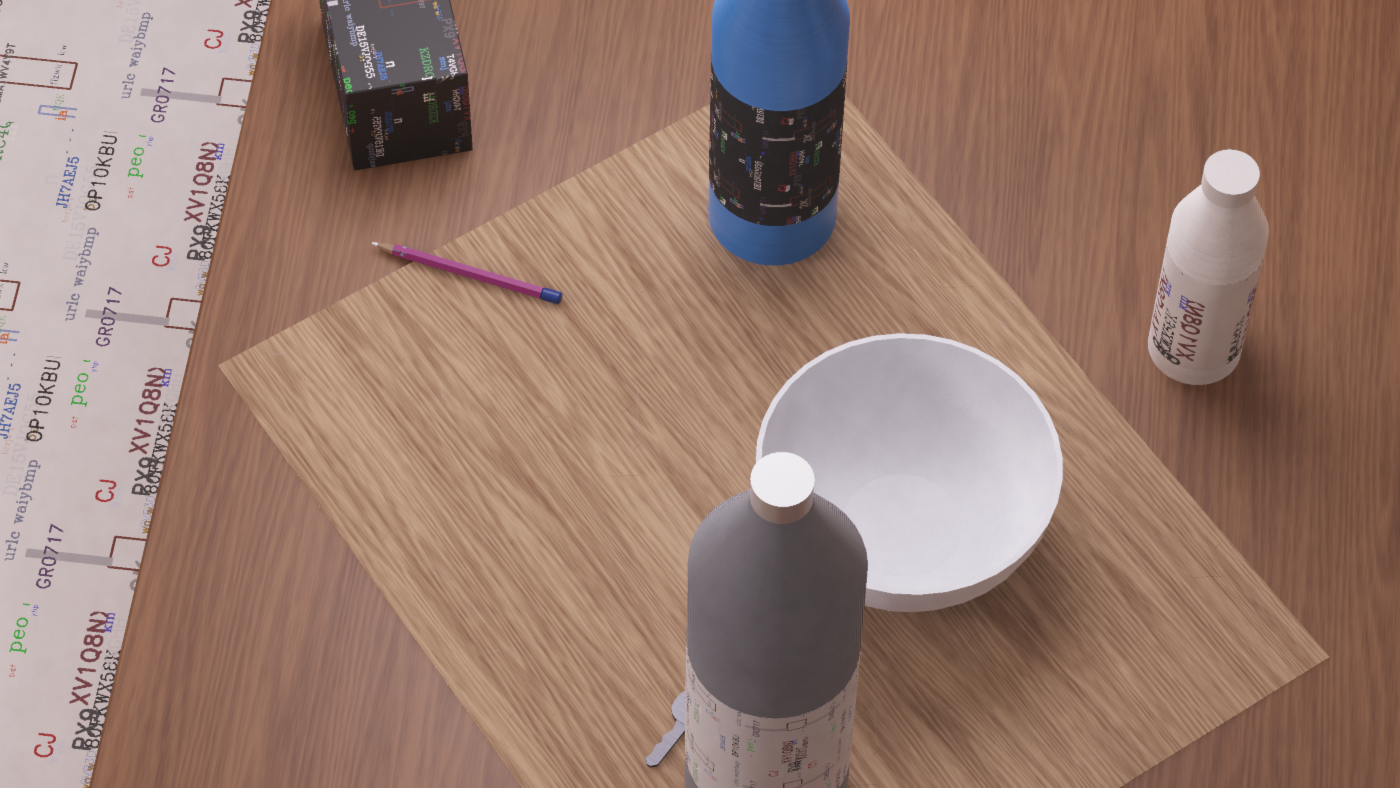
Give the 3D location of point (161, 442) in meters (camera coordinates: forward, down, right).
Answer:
(2.892, 0.036, -0.405)

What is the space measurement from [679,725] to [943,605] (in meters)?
0.16

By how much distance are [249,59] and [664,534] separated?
3.470ft

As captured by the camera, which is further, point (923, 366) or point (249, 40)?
point (249, 40)

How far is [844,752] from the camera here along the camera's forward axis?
1993 millimetres

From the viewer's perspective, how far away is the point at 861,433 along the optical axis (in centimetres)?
216.8

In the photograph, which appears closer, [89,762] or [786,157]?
[786,157]

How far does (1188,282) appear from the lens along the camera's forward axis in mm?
2131

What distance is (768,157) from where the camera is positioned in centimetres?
216.2

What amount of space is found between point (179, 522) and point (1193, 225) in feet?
1.93

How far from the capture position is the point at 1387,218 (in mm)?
2275

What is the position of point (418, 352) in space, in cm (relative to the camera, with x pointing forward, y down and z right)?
(221.5, -2.4, -16.2)

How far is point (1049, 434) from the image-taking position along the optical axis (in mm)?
2108

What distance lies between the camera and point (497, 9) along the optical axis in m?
2.35

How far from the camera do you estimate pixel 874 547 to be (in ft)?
7.03

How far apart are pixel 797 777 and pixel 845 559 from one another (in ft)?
0.56
